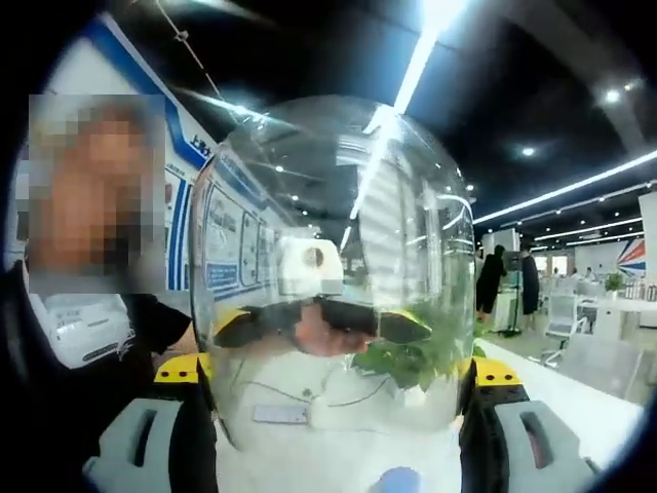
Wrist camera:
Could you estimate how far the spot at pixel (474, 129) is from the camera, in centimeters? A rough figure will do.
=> 194 centimeters
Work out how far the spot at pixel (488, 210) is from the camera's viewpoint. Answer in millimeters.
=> 3692 millimeters
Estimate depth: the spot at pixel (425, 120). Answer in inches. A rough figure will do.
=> 82 inches
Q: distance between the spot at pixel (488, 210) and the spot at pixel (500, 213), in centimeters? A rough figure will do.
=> 36 centimeters
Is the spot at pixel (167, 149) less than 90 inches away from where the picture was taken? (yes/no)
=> Yes
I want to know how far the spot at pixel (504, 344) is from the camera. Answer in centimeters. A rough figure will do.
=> 237 centimeters
